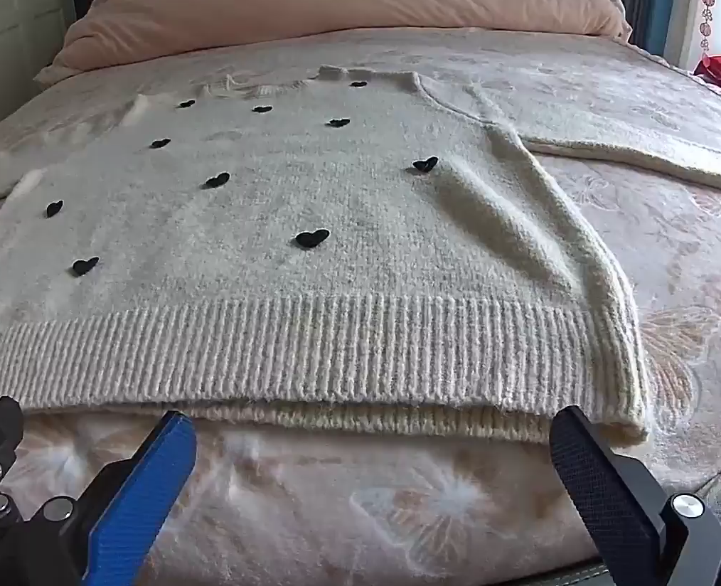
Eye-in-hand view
Q1. Estimate how far from the lens the spot at pixel x=367, y=455 is. (Unit: m)
A1. 0.165

Q2. I'm wondering how far the spot at pixel x=655, y=209 is from the spot at pixel x=440, y=461. (Unit: m)
A2. 0.297

Q3. What's the camera's distance to the spot at pixel x=79, y=99, in m?
A3. 0.623

Q4. Estimate the distance from the camera to the spot at pixel x=655, y=209. (Unit: m)
A4. 0.309

Q5. Can you tell how far the spot at pixel x=440, y=461 is from the camera, in m?
A5. 0.162

Q6. Let me know whether the spot at pixel x=85, y=102 is farther from the camera than 0.9 meters. Yes or no?
A6. No

Q7. How far away does the spot at pixel x=680, y=312 sit from the point where this was shot, in m?
A7. 0.216

Q8. Find the distance between the spot at pixel x=80, y=52 and the camera. (Unit: m)
A8. 0.854

